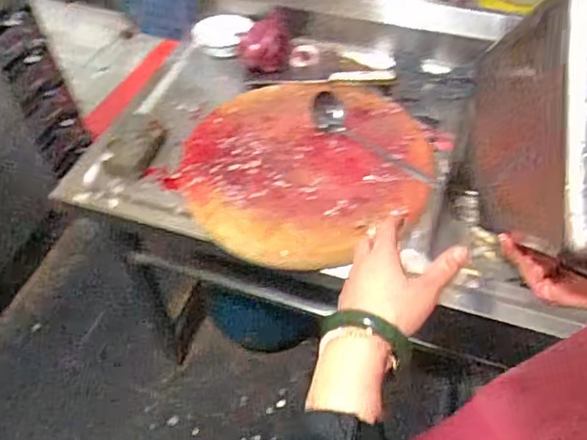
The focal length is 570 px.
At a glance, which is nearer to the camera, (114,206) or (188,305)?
(114,206)

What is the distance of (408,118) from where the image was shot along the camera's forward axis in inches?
40.52

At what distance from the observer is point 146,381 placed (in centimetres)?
150.8

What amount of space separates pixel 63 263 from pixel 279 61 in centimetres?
101.3

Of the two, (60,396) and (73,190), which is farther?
(60,396)

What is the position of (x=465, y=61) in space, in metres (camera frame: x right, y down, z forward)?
(0.334, -0.307, 1.099)

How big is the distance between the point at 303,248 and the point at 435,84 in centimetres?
47.8

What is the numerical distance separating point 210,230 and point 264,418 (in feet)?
2.68

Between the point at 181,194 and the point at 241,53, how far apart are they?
0.39 metres

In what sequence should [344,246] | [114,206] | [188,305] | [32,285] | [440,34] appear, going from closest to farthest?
1. [344,246]
2. [114,206]
3. [440,34]
4. [188,305]
5. [32,285]

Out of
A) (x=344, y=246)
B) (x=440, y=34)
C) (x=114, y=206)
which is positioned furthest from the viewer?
(x=440, y=34)

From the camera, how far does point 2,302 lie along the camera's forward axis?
1636 millimetres

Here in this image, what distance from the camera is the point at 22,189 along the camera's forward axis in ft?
5.37

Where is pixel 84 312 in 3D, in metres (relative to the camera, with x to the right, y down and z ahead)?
(-0.643, 0.285, 1.738)

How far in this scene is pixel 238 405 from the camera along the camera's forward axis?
1.51 metres

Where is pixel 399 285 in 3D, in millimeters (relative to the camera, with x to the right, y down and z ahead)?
(85, 52, 455)

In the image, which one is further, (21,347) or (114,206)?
(21,347)

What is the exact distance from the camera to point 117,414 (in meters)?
1.52

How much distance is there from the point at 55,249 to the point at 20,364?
34.8 cm

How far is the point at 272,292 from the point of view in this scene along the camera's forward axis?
43.98 inches

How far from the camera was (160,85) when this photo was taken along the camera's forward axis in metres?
1.12

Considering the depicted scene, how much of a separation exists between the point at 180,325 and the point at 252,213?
76.7cm

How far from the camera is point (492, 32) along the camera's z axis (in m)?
1.13
